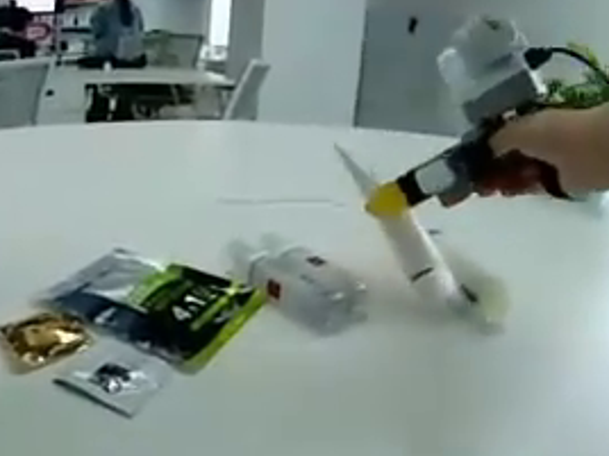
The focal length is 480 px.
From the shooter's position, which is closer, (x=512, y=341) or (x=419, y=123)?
(x=512, y=341)

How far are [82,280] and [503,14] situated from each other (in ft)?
10.624

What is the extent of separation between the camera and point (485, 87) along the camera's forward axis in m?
0.328

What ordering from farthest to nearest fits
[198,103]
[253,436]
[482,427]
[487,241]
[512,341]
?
1. [198,103]
2. [487,241]
3. [512,341]
4. [482,427]
5. [253,436]

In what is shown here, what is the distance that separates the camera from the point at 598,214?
940 millimetres

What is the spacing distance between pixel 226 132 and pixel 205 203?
19.58 inches

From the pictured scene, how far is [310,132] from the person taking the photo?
1.193 m

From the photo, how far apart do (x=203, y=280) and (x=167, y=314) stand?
6.0cm

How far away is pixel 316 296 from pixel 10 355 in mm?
233

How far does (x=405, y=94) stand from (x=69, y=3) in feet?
13.014

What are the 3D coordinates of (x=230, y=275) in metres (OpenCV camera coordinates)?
(-0.067, 0.043, 0.434)

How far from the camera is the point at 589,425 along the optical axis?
30.1cm

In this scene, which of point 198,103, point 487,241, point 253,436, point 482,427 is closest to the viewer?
point 253,436

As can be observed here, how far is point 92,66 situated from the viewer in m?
2.866

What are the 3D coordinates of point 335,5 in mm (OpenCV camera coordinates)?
(265, -1484, 2995)

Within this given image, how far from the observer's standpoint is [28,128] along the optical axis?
3.185 ft

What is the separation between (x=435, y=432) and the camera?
0.927 feet

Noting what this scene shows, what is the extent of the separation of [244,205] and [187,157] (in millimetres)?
257

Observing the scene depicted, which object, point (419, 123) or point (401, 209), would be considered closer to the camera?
point (401, 209)

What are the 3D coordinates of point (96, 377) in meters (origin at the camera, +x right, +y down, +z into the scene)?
(-0.131, 0.096, 0.276)

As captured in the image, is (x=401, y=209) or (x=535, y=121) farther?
(x=401, y=209)

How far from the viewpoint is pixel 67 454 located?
0.215 metres

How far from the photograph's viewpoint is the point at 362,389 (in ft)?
1.034
